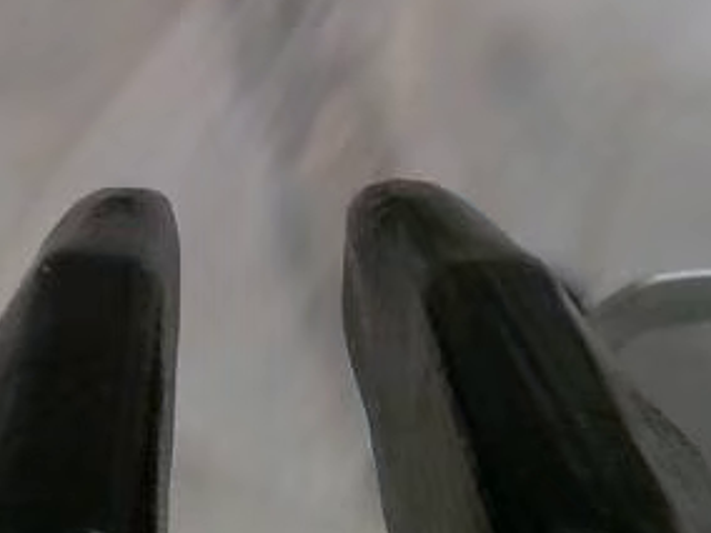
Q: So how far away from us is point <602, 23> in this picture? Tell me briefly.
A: Point <602, 23> lies at roughly 60 cm from the camera.
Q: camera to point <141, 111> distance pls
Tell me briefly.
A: Point <141, 111> appears at a camera distance of 62 cm.
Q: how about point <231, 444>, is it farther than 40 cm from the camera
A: yes
